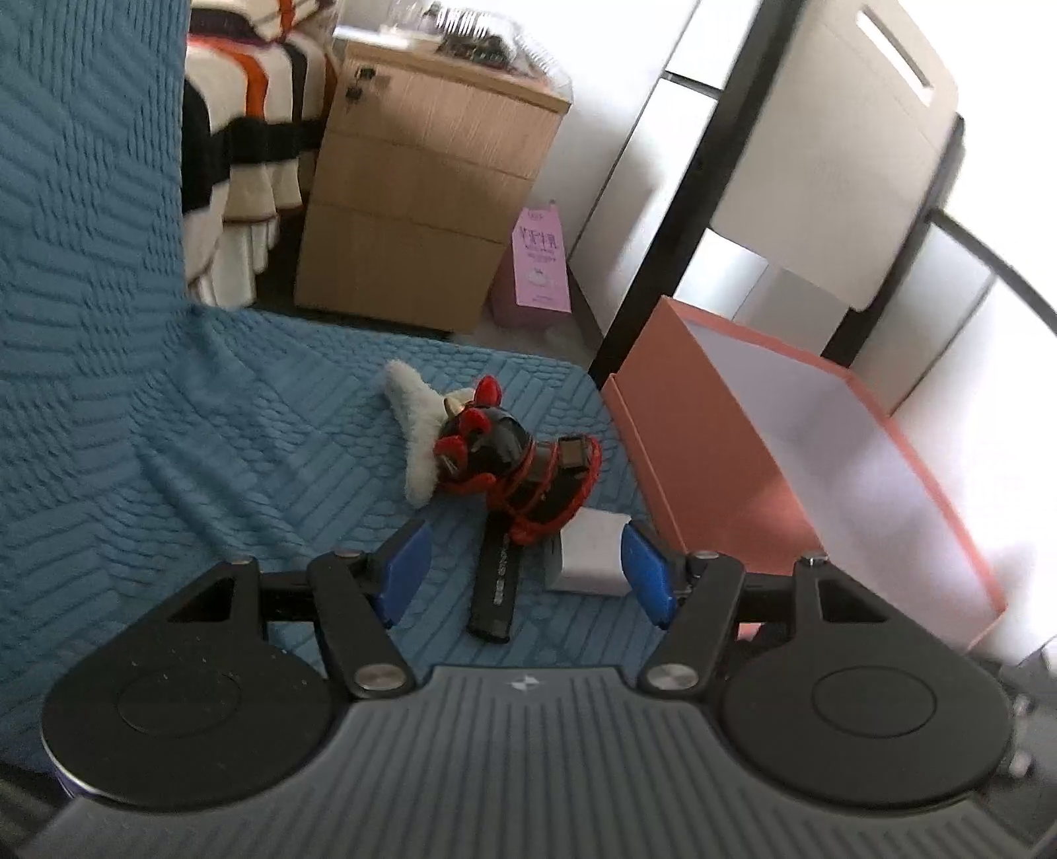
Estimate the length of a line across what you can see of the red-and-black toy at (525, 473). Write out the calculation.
True size ≈ 9.5 cm
Endpoints: (444, 424), (580, 506)
Size in pixels = √((580 - 444)² + (506 - 424)²) = 159 px
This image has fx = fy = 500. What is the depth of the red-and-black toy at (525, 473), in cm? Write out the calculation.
Distance = focal length × true size / size in pixels = 500 × 9.5 / 159 = 29.9 cm
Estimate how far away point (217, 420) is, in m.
0.298
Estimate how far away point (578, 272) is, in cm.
153.2
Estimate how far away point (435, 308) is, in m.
1.120
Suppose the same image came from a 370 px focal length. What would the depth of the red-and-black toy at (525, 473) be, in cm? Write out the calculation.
Distance = focal length × true size / size in pixels = 370 × 9.5 / 159 = 22.1 cm
